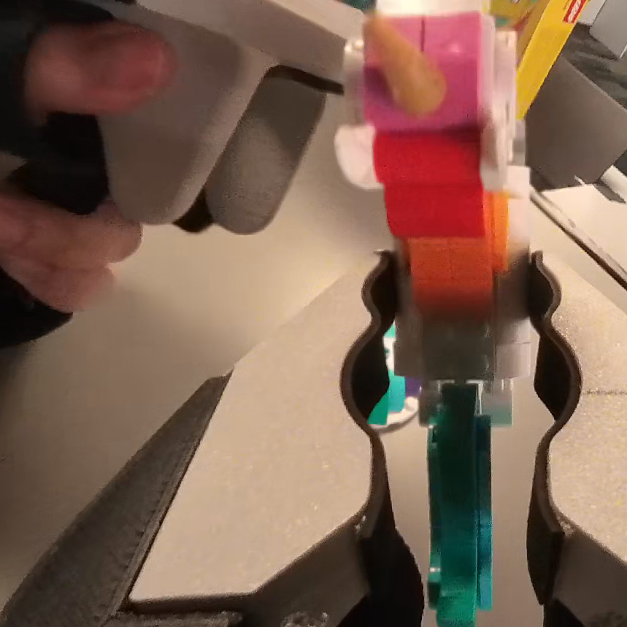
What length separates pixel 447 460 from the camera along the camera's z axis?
0.393ft

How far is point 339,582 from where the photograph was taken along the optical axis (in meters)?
0.072

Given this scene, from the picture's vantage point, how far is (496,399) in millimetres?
124

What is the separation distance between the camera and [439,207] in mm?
99

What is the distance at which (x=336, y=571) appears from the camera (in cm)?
7.1

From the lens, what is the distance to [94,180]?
17.7cm

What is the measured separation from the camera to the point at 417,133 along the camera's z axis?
9.1 cm

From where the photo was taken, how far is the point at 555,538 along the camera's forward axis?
65mm
